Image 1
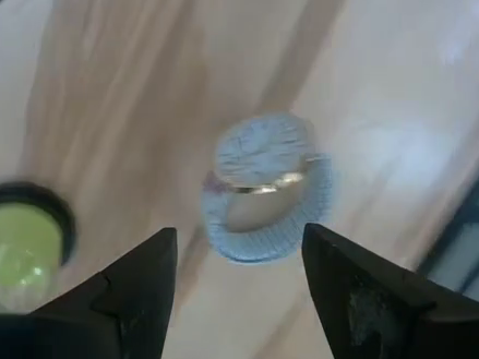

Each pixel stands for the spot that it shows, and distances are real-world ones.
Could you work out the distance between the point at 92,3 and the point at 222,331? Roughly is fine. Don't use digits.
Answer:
One hundred eighty-four millimetres
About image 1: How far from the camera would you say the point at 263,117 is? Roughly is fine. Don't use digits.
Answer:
One hundred sixty-five millimetres
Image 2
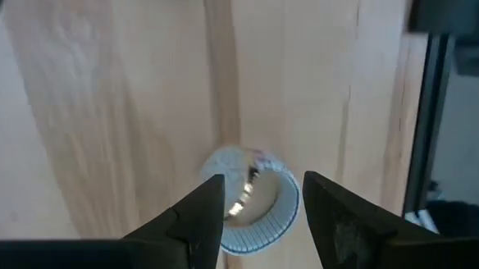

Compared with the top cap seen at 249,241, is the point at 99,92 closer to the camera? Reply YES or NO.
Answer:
YES
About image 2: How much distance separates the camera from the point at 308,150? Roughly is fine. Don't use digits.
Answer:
One hundred seventy-nine millimetres
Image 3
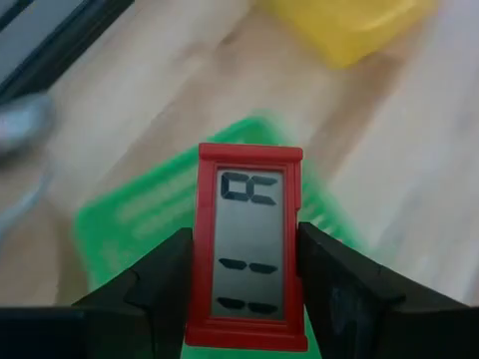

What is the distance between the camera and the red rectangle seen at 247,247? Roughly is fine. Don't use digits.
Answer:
Ninety-four millimetres
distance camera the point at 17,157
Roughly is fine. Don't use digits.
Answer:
Two hundred thirty-two millimetres
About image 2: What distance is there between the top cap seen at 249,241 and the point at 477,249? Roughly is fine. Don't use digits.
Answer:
One hundred thirty-seven millimetres
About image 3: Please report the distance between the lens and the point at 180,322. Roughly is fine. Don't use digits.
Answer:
Eighty millimetres
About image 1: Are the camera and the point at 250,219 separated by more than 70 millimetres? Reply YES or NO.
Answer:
YES
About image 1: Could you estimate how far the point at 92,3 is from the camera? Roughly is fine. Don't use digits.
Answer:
One hundred twenty-five millimetres
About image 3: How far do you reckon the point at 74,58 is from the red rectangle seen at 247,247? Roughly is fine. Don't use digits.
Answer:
Two hundred fifty-one millimetres
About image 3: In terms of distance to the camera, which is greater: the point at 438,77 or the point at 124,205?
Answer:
The point at 438,77
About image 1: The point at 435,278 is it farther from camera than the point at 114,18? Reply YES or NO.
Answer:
YES
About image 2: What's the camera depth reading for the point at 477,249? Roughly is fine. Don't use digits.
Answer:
Thirty-six millimetres
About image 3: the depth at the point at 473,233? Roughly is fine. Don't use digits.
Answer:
Two hundred three millimetres
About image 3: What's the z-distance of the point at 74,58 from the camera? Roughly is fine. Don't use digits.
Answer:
Two hundred sixty-two millimetres
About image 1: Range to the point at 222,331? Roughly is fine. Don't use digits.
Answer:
Two hundred twelve millimetres
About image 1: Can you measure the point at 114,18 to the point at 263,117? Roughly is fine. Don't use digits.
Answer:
Seventy-five millimetres
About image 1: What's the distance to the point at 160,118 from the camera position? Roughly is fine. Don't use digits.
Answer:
One hundred fifty millimetres
